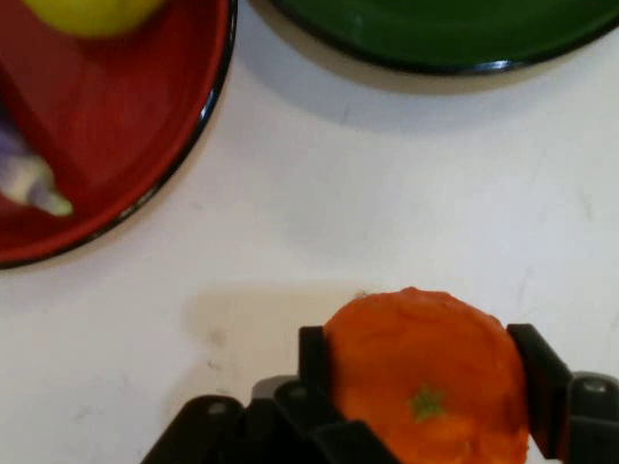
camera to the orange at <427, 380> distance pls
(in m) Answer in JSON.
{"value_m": 0.155}
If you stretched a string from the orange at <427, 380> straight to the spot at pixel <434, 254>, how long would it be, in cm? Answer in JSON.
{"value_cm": 17.2}
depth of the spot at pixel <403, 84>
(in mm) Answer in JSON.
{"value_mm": 332}
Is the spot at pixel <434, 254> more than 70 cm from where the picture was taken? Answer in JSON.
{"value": false}
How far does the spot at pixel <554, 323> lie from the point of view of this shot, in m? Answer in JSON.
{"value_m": 0.316}
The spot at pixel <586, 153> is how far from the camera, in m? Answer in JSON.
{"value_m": 0.320}
